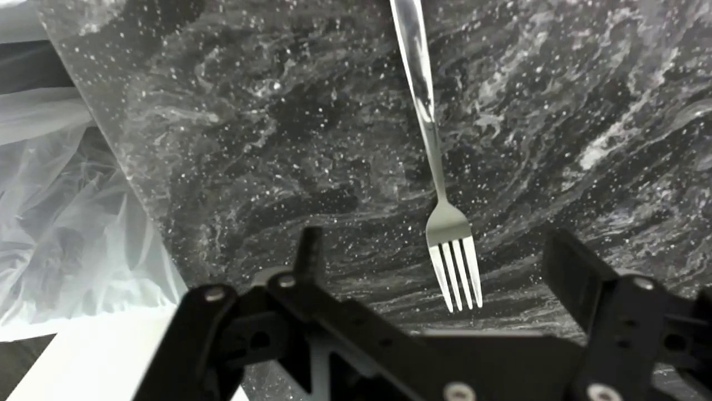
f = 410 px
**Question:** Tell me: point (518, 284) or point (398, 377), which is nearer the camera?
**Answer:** point (398, 377)

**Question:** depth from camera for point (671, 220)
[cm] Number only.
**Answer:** 24.2

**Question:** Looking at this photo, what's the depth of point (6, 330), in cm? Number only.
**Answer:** 51.7

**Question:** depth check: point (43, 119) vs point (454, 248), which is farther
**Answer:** point (43, 119)

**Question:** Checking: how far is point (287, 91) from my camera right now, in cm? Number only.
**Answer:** 20.1

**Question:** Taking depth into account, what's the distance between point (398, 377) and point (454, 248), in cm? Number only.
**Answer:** 18.2

